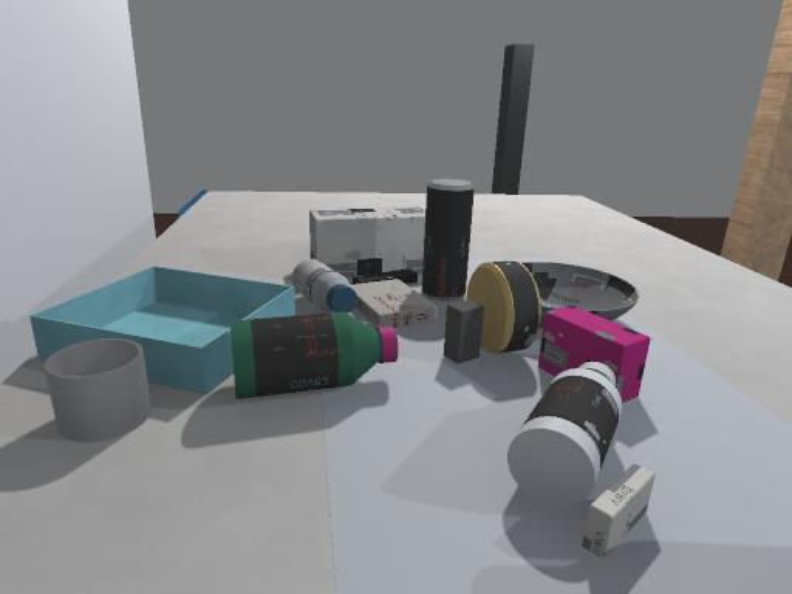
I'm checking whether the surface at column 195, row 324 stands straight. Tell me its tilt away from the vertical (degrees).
90
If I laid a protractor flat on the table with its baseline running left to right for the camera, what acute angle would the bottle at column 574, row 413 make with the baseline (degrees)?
60
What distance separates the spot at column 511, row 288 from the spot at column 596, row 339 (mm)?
82
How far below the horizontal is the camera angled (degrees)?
21
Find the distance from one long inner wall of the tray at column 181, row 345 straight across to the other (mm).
148
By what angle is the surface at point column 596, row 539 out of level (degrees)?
90
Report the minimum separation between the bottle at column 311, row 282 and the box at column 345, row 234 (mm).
44
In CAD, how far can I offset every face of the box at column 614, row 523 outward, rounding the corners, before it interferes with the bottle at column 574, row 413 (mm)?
8
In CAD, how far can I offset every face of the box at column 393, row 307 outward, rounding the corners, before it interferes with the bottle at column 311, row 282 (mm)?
6
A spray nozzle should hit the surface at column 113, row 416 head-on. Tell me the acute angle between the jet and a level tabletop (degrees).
1
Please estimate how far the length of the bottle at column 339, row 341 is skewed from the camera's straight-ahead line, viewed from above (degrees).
72
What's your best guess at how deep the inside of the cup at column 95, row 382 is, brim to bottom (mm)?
46
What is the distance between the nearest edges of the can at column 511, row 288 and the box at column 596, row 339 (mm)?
4
